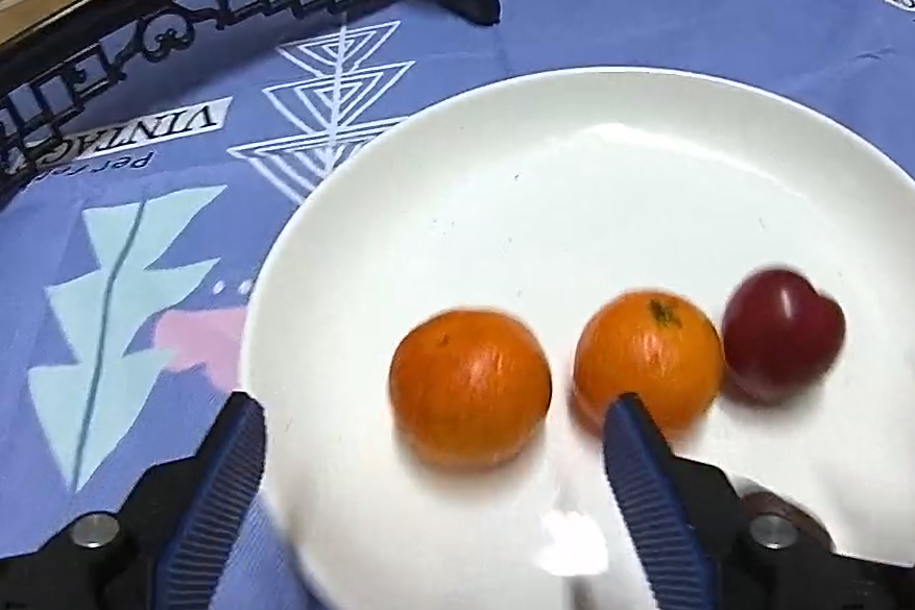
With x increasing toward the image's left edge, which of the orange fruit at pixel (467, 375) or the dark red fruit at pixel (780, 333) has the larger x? The orange fruit.
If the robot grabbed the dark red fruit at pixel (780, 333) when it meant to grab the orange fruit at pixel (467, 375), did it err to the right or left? Right.
